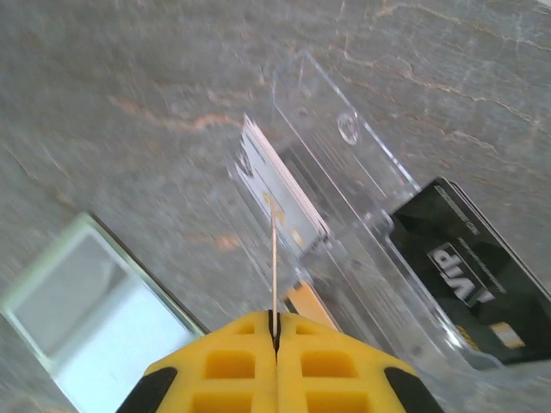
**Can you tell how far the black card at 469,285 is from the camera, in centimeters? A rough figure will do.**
16 centimeters

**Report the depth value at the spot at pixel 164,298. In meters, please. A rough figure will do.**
0.26 meters

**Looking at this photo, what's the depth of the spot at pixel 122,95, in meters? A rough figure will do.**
0.32 meters

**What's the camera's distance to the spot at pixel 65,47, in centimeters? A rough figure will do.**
34 centimeters

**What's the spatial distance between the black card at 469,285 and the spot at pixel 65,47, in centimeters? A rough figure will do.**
41 centimeters

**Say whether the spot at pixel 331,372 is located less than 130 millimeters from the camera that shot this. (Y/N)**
Y

